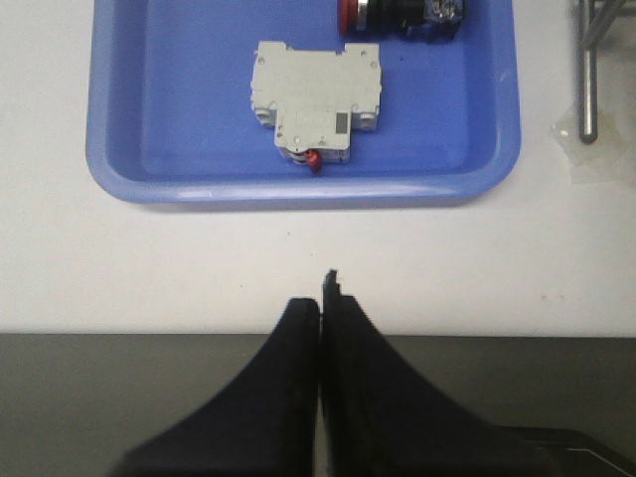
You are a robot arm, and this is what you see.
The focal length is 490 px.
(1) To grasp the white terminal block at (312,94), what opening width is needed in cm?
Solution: 7.5 cm
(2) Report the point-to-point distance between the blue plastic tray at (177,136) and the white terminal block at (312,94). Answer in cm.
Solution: 10.1 cm
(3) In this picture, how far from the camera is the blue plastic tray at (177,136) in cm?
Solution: 32.8 cm
